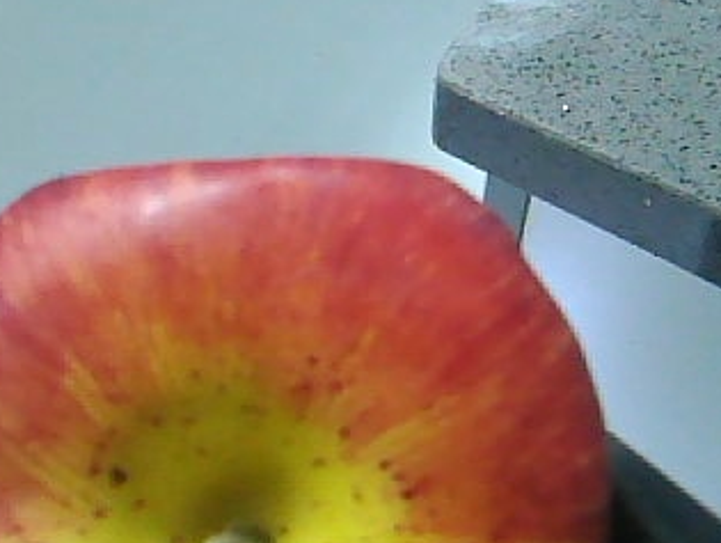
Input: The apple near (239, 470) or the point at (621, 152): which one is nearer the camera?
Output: I'd say the apple near (239, 470).
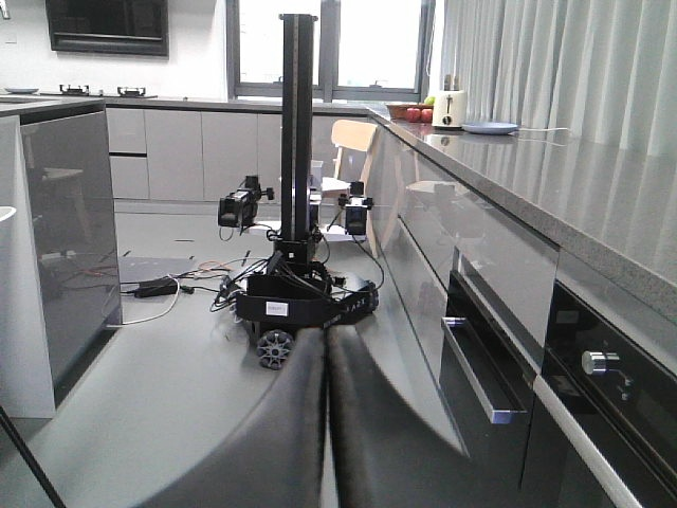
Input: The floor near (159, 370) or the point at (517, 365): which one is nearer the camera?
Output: I'd say the point at (517, 365).
